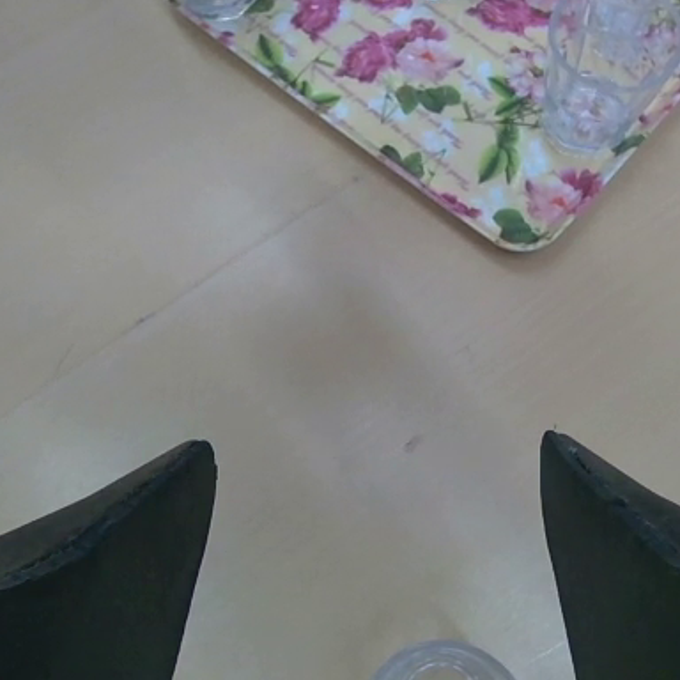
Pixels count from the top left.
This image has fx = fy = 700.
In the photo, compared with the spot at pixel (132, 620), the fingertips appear higher.
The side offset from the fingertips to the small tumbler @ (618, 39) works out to 13.4 centimetres right.
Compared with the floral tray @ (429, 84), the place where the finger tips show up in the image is lower.
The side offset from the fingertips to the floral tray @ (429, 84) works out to 2.3 centimetres right.
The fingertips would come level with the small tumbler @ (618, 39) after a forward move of 32.2 centimetres.
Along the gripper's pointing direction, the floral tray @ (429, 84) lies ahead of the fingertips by 30.1 centimetres.
